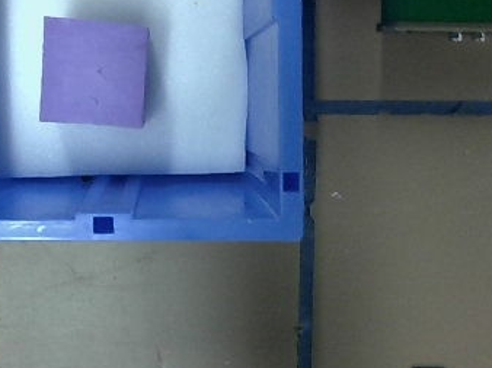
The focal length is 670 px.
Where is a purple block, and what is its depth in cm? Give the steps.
Position in the image: (93, 70)
Endpoints: (43, 69), (144, 75)
Span in the image = sqrt((144 - 43)^2 + (75 - 69)^2) = 101 px
Real span ≈ 5.7 cm
Depth = focal length * real span / span in the image = 670 * 5.7 / 101 = 37.8 cm
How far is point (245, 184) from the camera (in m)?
0.430
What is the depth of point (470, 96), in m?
0.465
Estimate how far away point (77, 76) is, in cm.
38.0
